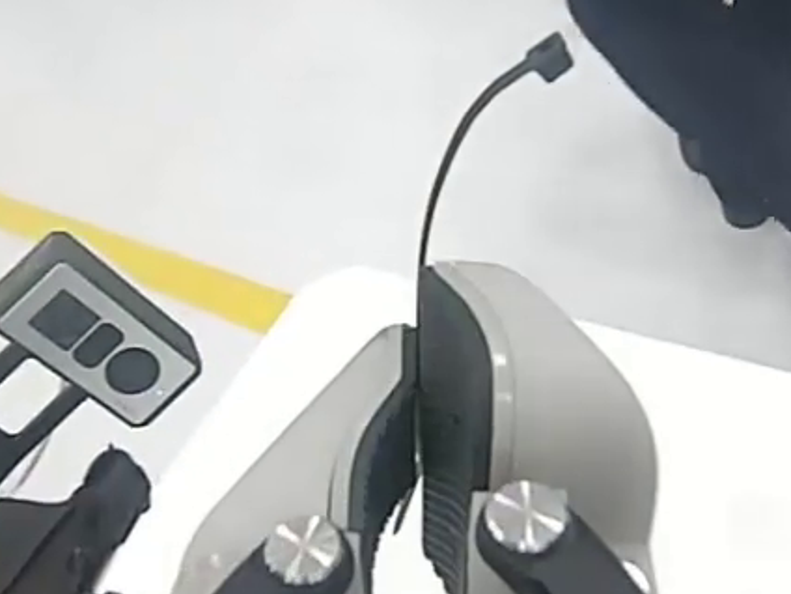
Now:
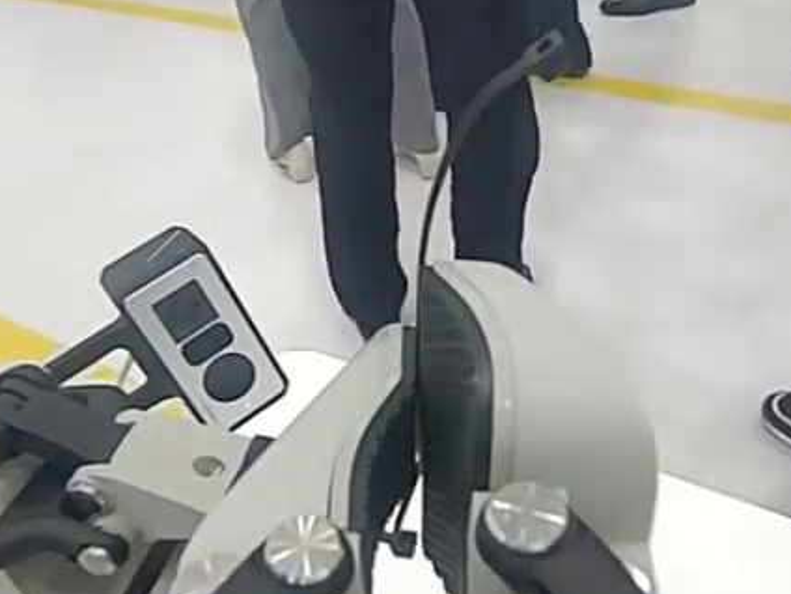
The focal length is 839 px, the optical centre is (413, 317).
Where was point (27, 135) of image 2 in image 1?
[144, 62]
